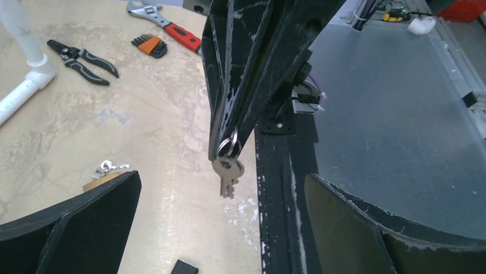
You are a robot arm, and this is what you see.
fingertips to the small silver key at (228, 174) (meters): 0.010
